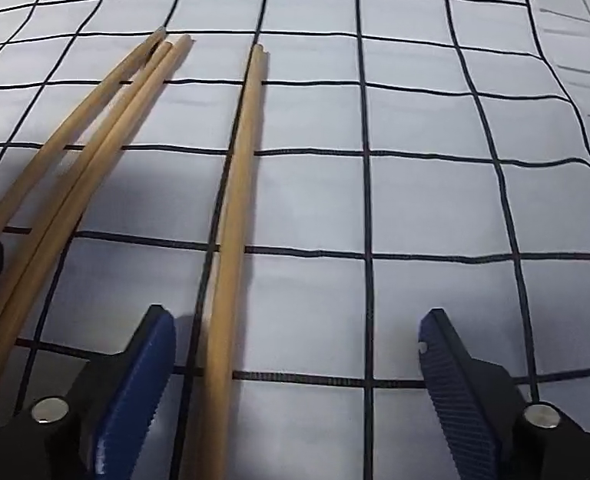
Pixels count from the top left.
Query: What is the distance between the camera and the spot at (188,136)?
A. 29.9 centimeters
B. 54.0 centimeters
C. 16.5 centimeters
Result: C.
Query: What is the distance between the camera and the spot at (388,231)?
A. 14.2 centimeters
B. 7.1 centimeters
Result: A.
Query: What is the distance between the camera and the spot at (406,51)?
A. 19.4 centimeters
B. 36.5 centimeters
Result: A.
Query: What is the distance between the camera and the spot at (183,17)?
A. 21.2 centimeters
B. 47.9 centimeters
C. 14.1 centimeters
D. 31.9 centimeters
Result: A.
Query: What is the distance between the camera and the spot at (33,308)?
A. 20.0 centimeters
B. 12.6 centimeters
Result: B.
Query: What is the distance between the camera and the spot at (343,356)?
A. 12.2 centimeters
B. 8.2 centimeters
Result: A.
